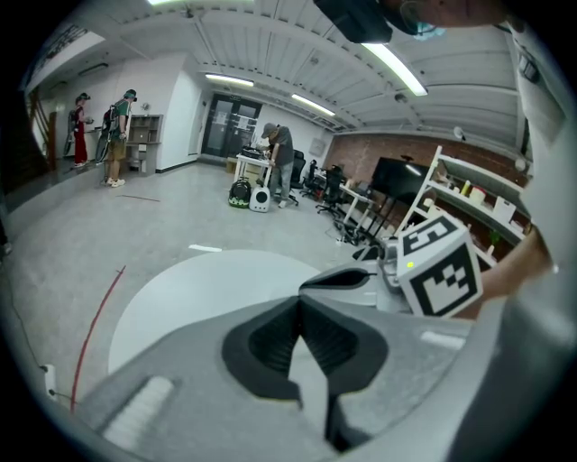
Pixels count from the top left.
Point to the round white table.
195,291
How far off is the spot at pixel 199,180 from the spot at pixel 291,159 (meters)?
2.04
